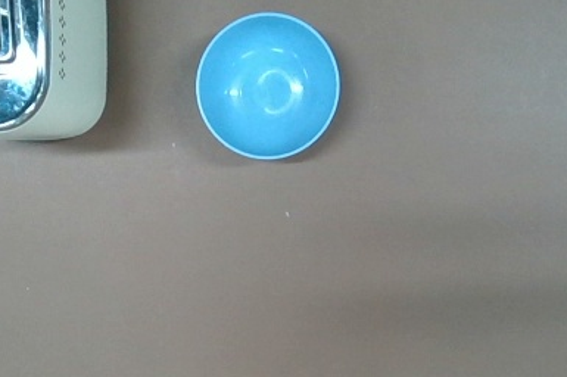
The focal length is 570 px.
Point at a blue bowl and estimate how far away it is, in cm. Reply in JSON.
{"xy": [268, 69], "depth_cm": 56.5}
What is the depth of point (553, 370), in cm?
62.0
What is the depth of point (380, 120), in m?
0.587
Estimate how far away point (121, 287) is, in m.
0.623
